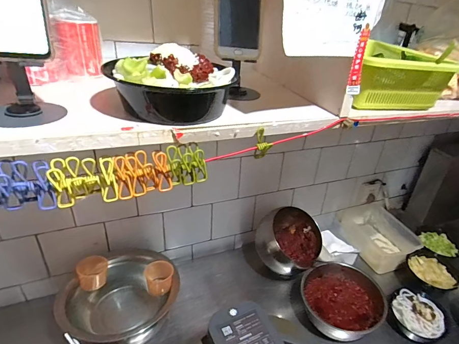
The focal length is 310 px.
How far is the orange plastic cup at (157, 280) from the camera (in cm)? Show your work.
Edge pixels: (159, 259), (159, 296)
Physical size ≈ 9.3 cm
Apparent size = 296 − 259 = 37 px
Depth = focal length × physical size / apparent size = 310 × 9.3 / 37 = 77.9 cm
